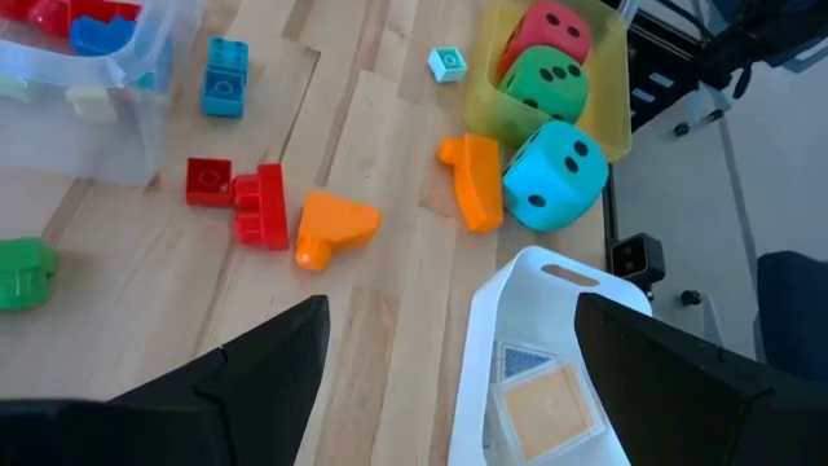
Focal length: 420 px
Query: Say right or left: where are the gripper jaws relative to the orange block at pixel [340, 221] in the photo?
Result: right
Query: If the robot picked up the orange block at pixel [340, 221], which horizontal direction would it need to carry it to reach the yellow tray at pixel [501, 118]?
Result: right
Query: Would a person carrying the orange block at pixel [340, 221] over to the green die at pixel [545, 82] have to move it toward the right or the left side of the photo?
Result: right
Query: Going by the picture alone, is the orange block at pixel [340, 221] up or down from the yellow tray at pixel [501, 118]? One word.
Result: down
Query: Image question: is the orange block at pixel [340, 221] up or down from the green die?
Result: down
